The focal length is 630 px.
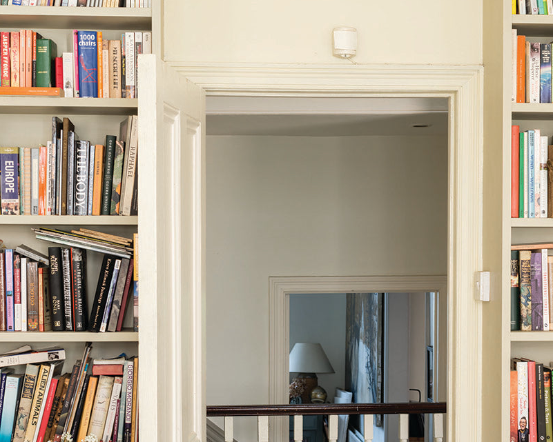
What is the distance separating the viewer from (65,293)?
211 cm

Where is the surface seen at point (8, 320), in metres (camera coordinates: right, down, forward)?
(-0.87, 0.32, 2.10)

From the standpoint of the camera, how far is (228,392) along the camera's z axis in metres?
4.64

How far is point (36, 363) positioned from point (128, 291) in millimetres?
409

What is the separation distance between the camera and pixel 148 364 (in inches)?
62.3

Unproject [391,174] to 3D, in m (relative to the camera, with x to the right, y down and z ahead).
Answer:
(0.85, -0.34, 4.64)

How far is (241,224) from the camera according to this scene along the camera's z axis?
4.63 m

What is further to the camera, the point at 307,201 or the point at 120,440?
the point at 307,201

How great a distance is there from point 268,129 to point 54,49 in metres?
2.30

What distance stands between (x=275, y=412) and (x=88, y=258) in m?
1.45

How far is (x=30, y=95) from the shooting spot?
205 centimetres

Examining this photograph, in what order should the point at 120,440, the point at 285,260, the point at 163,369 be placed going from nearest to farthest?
1. the point at 163,369
2. the point at 120,440
3. the point at 285,260

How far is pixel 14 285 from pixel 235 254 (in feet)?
8.49

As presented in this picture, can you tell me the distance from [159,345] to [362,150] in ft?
10.8

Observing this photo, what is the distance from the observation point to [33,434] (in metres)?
2.07

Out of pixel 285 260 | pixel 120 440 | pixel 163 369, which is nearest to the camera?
pixel 163 369

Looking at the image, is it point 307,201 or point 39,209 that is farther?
point 307,201

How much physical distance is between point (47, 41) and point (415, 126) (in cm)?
261

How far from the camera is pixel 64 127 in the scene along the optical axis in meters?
2.09

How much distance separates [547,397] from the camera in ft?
6.75

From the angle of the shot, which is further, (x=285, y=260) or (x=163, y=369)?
(x=285, y=260)

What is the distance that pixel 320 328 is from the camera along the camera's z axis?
6824 millimetres

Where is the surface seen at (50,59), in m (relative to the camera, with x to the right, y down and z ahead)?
(-0.74, -0.53, 2.11)
